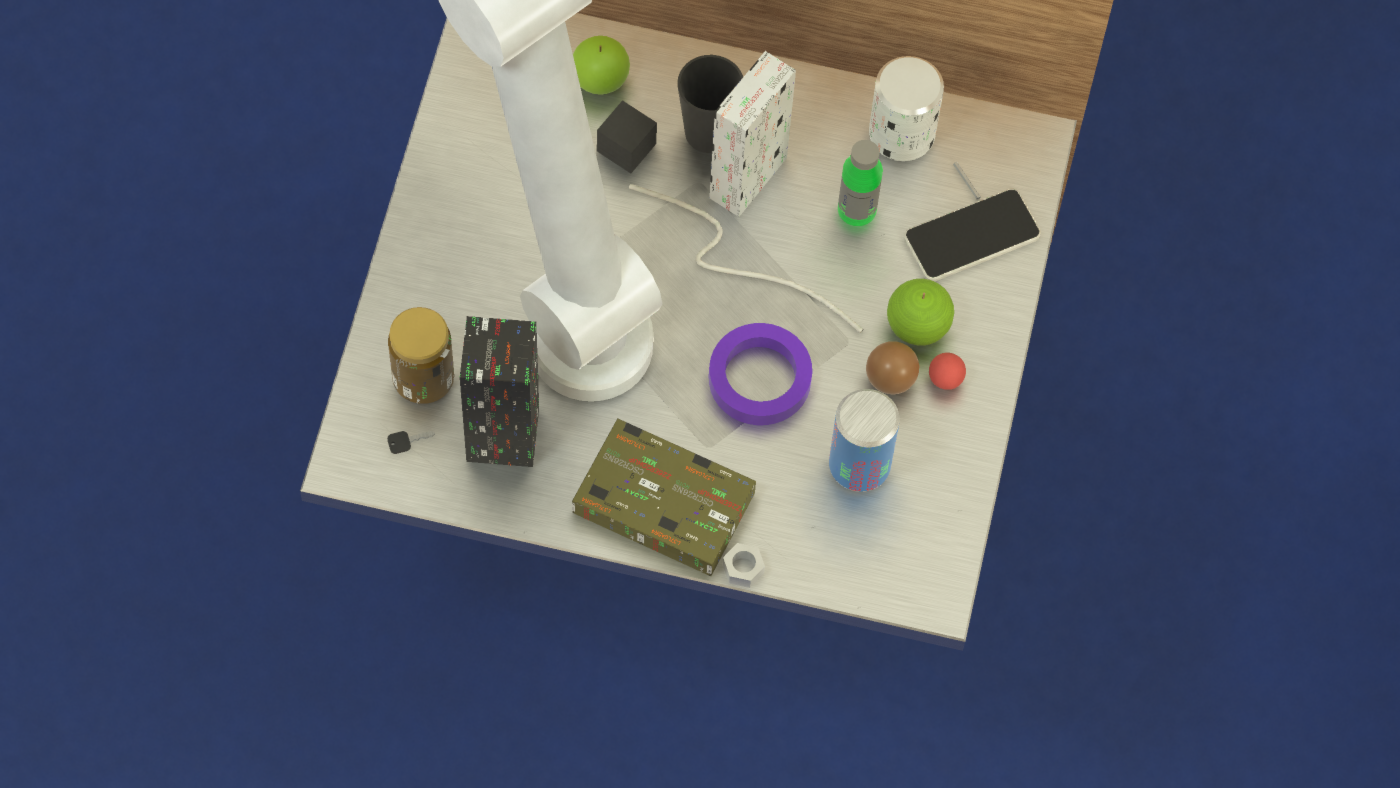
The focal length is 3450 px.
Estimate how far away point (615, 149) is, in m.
3.78
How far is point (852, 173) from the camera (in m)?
3.70
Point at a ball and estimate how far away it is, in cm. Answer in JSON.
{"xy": [947, 371], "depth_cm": 367.2}
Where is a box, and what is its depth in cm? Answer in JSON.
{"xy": [751, 133], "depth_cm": 363.8}
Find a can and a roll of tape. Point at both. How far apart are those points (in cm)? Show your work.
Can: at (863, 440), depth ≈ 354.2 cm
Roll of tape: at (766, 340), depth ≈ 370.4 cm
Gap across the image ≈ 14.3 cm
Depth gap = 370.4 − 354.2 = 16.2 cm
Straight-line distance = √(gap across the image² + depth gap²) = √(14.3² + 16.2²) = 21.6 cm
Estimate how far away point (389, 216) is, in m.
3.78
